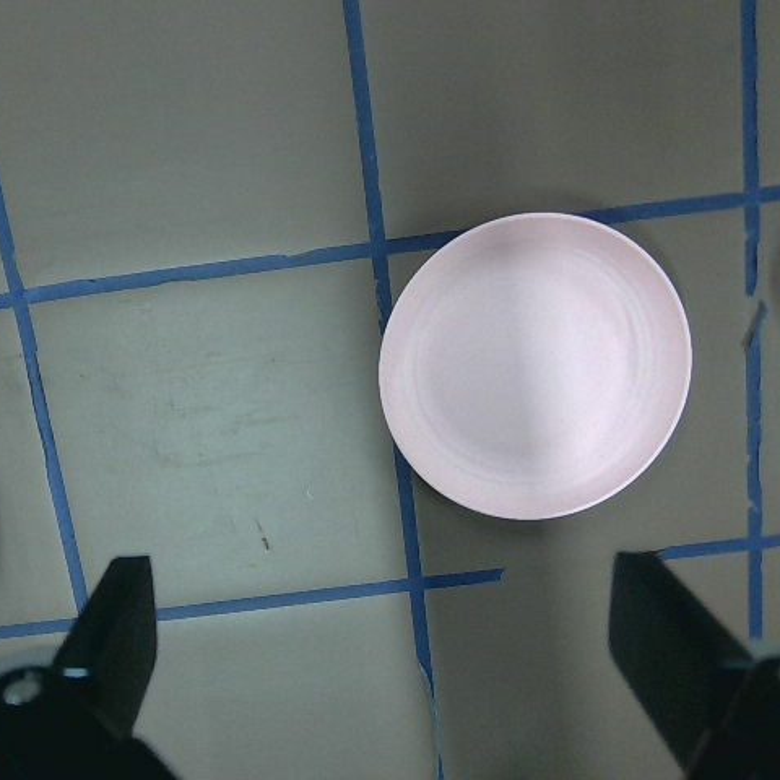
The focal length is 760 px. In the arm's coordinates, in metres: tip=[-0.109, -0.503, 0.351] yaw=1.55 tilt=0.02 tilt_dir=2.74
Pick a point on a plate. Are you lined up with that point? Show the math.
Plate: pixel (535, 361)
Going straight down, the gripper lands at: (351, 347)
Gap right in the image ≈ 0.121 m
Gap up in the image ≈ -0.012 m
Image right, in the arm's axes = (cos(yaw), sin(yaw)) = (cos(1.55), sin(1.55)) = (0.021, 1.000)
Image up, in the arm's axes = (-sin(yaw), cos(yaw)) = (-1.000, 0.021)
Move = gap right × image right + gap up × image up = 0.121 × (0.021, 1.000) + (-0.012) × (-1.000, 0.021) = (0.015, 0.121) m
New position = tip + move = (-0.109, -0.503) + (0.015, 0.121) = (-0.094, -0.382) m
Distance to move = √(0.015² + 0.121²) = 0.122 m
Lined up (within 0.02 m)? 0.122 ≥ 0.02, so no
